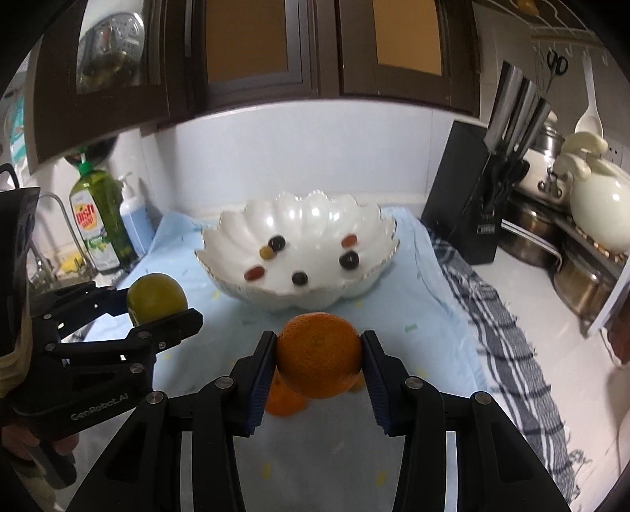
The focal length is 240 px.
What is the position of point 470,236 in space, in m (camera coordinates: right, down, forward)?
(0.242, -0.056, 0.329)

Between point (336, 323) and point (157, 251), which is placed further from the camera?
point (157, 251)

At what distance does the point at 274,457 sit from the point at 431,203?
46.7 centimetres

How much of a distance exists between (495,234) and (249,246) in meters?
0.420

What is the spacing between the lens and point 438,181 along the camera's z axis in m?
0.379

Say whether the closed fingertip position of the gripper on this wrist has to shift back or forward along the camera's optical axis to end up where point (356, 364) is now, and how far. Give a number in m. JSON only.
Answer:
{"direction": "back", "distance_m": 0.026}

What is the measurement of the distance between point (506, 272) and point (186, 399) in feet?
1.530

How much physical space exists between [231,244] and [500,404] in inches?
16.67

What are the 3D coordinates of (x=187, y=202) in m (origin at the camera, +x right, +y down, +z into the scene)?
(-0.272, -0.143, 0.437)

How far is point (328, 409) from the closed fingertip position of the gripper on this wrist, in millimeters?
105

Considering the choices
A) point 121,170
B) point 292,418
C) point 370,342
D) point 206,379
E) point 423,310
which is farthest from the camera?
point 121,170

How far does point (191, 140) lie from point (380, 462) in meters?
0.536

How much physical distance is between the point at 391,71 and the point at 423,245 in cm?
37.4

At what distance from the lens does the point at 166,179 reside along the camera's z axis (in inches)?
15.69

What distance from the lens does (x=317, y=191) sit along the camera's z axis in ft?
1.432

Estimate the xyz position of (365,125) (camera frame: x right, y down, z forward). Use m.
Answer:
(0.087, -0.268, 0.382)

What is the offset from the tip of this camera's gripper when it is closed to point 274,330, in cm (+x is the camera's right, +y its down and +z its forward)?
(-5.1, 3.1, 13.7)

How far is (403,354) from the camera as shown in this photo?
22.8 cm

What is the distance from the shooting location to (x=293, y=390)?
0.357 ft

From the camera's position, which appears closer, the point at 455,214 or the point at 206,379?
the point at 206,379

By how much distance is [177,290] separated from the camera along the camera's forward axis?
14.2 cm

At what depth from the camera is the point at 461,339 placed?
8.80 inches

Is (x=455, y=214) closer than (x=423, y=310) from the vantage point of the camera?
No

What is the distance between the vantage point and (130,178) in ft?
1.236

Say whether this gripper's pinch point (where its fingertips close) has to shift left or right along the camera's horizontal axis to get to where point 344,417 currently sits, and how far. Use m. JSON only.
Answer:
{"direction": "right", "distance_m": 0.021}

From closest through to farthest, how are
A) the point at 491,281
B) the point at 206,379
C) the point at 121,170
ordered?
the point at 206,379 < the point at 491,281 < the point at 121,170

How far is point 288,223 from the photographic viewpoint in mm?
432
